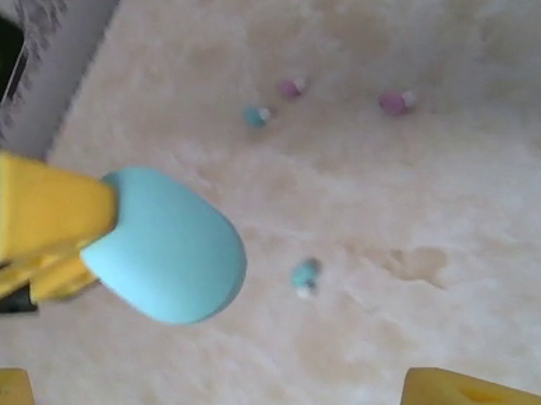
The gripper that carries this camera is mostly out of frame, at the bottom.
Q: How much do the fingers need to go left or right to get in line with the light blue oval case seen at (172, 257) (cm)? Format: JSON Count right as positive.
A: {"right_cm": -1.3}
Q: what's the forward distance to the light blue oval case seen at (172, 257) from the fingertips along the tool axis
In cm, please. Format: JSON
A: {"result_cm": 7.5}
